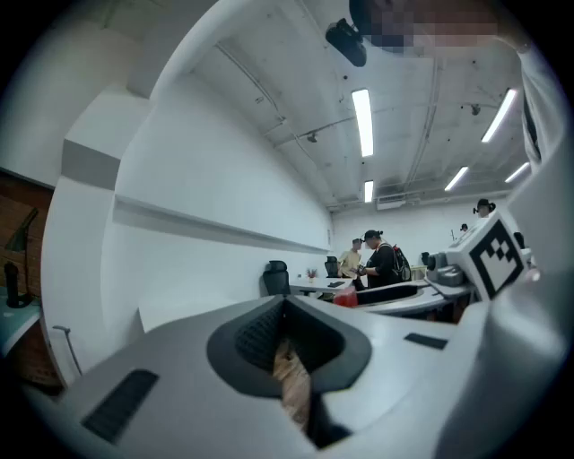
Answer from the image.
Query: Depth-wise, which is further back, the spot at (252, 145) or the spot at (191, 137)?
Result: The spot at (252, 145) is further away.
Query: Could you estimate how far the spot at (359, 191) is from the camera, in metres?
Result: 3.99 m from the camera.
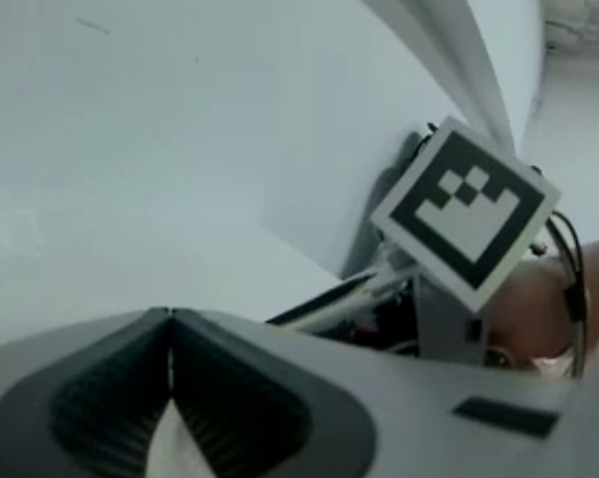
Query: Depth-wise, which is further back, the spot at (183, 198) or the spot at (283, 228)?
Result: The spot at (283, 228) is further away.
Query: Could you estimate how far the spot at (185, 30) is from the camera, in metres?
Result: 0.38 m from the camera.
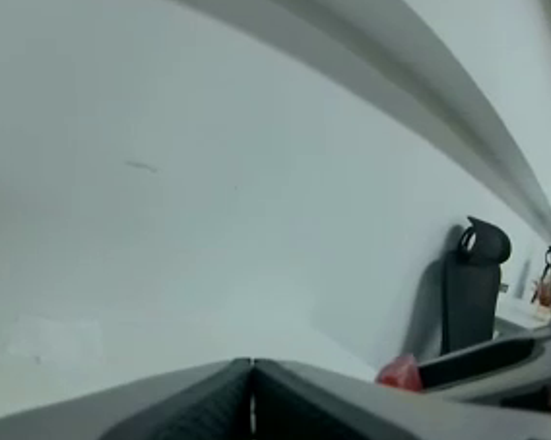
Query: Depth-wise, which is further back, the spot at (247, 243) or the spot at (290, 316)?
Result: The spot at (290, 316) is further away.
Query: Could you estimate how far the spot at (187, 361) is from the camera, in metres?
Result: 0.41 m from the camera.
